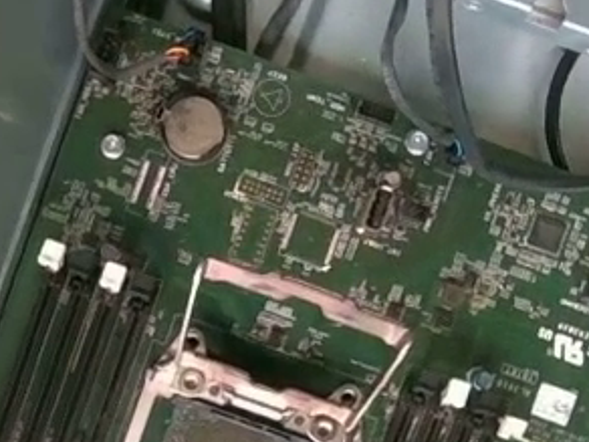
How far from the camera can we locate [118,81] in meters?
0.273

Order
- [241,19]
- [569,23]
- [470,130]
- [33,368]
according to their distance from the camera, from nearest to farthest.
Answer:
[569,23] < [470,130] < [33,368] < [241,19]

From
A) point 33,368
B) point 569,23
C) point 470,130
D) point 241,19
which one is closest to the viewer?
point 569,23

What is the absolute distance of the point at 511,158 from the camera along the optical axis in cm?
27.6

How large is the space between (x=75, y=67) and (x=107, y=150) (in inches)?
1.11

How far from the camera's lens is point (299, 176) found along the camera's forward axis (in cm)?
27.2

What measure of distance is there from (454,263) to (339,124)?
61 mm

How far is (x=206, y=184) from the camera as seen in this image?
27.1 cm

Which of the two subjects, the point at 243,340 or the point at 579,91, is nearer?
the point at 243,340

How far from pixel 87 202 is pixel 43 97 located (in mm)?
40

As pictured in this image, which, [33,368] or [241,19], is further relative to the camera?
[241,19]

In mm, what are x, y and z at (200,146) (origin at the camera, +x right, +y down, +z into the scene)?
(-31, -24, 266)

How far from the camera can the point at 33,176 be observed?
0.854 feet

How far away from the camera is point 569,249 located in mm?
275

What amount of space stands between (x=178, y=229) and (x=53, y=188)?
1.75 inches

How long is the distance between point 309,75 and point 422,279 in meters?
0.083

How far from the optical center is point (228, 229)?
0.270m

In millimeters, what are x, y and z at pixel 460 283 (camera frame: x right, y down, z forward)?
(56, 22, 272)

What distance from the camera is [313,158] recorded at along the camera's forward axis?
27.4 cm

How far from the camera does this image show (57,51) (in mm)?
244

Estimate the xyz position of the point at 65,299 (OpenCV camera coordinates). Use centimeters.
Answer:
(-7.7, 2.6, 26.3)

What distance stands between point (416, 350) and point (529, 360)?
0.039 meters

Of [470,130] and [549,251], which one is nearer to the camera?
[470,130]
